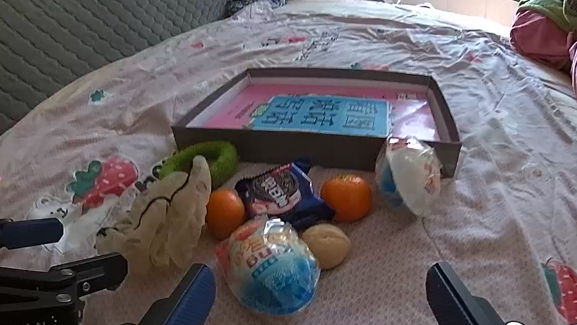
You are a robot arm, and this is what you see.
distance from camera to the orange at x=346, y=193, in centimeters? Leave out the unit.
23.0
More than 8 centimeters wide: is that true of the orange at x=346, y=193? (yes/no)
no
